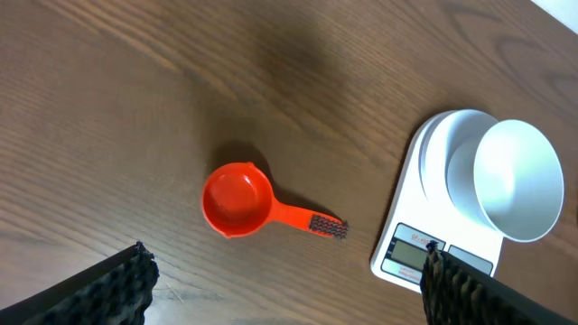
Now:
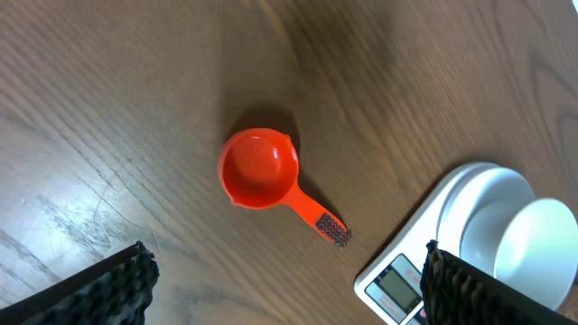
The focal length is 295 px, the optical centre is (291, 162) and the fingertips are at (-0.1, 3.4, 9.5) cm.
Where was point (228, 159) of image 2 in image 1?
[209, 202]
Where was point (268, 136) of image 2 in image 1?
[234, 170]
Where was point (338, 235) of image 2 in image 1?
[335, 229]
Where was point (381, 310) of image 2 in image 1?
[405, 281]
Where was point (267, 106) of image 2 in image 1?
[227, 144]
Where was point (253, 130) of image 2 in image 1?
[218, 170]
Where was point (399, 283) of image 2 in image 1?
[410, 250]
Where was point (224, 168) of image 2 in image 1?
[206, 210]
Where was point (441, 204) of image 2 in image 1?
[416, 164]
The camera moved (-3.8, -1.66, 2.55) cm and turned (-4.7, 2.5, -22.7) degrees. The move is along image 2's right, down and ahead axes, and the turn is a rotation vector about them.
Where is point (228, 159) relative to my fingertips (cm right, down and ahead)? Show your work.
Same point in image 1: (209, 202)
Lens distortion: small
With the camera's turn undone = (209, 202) rotated by (4.7, -2.5, 22.7) degrees = (191, 141)
Disparity in x = 191 − 228 = -37 px
Pixels from centre = 191 − 291 = -100 px
Depth = (focal length × move right − pixels from centre × move ahead) ÷ disparity = (295 × (-3.8) − (-100) × 2.55) ÷ (-37) = (-1121 − (-255)) ÷ (-37) = -866 ÷ (-37) = 23.4 cm
Right of the camera = (x − centre x) × depth ÷ focal length = (228 − 291) × 23.4 ÷ 295 = -5.0 cm
Down from the camera = (y − centre y) × depth ÷ focal length = (159 − 162) × 23.4 ÷ 295 = -0.2 cm
Offset = (right, down, depth) − fingertips = (-5.0, -0.2, 23.4) − (-0.1, 3.4, 9.5) = (-4.9, -3.6, 13.9) cm
Between the fingers? no
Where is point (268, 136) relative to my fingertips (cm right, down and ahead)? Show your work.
Same point in image 1: (234, 170)
Lens distortion: small
With the camera's turn undone = (234, 170) rotated by (4.7, -2.5, 22.7) degrees = (227, 121)
Disparity in x = 227 − 268 = -41 px
Pixels from centre = 227 − 291 = -64 px
Depth = (focal length × move right − pixels from centre × move ahead) ÷ disparity = (295 × (-3.8) − (-64) × 2.55) ÷ (-41) = (-1121 − (-163.2)) ÷ (-41) = -957.8 ÷ (-41) = 23.4 cm
Right of the camera = (x − centre x) × depth ÷ focal length = (268 − 291) × 23.4 ÷ 295 = -1.8 cm
Down from the camera = (y − centre y) × depth ÷ focal length = (136 − 162) × 23.4 ÷ 295 = -2.1 cm
Offset = (right, down, depth) − fingertips = (-1.8, -2.1, 23.4) − (-0.1, 3.4, 9.5) = (-1.7, -5.5, 13.9) cm
Between the fingers? no
